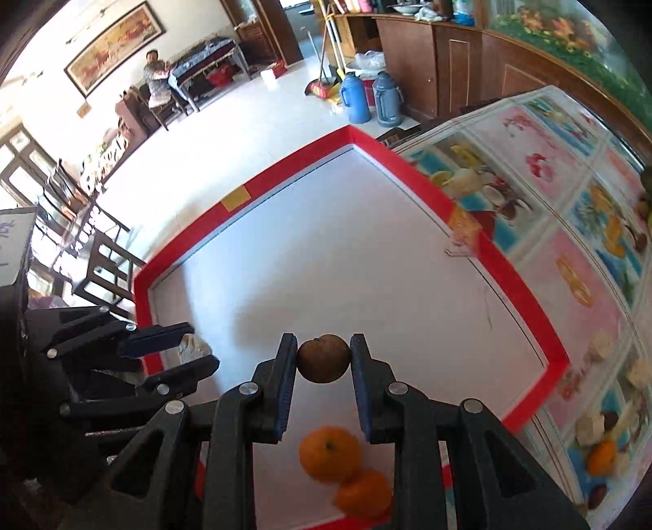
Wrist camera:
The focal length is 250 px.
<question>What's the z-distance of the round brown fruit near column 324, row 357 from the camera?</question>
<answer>110mm</answer>
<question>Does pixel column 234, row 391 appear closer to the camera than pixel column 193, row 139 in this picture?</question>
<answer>Yes</answer>
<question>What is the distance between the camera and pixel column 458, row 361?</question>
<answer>137mm</answer>
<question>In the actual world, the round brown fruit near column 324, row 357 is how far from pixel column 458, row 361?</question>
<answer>91mm</answer>
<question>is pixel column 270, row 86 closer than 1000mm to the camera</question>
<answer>No</answer>
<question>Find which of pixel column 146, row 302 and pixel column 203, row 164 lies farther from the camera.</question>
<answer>Pixel column 203, row 164</answer>
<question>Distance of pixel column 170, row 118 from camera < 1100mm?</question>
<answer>No</answer>
